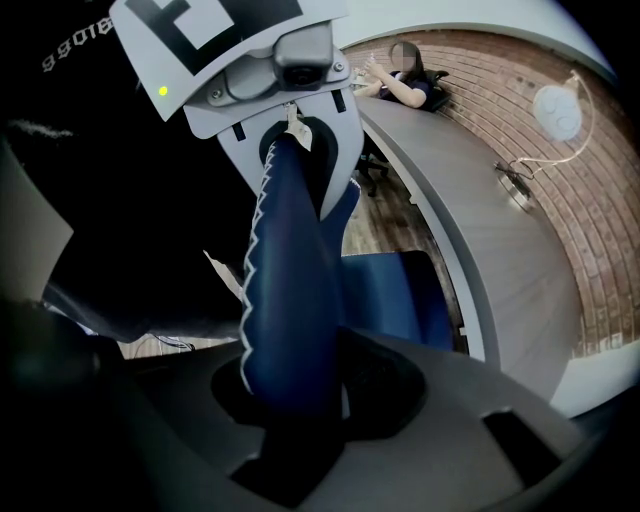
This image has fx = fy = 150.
### Quick one: depth of the spot at pixel (274,219)? Use meters.
Approx. 0.091 meters

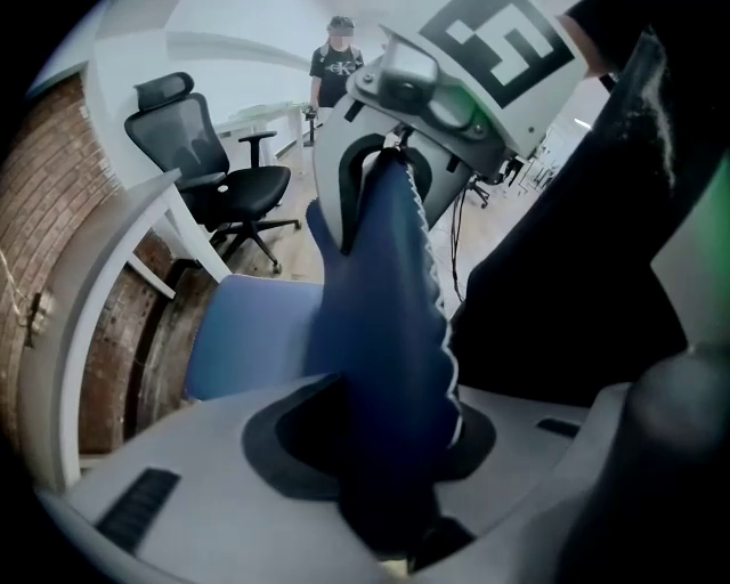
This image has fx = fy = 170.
### Quick one: depth of the spot at pixel (476,204)? Use meters.
Approx. 1.788 meters

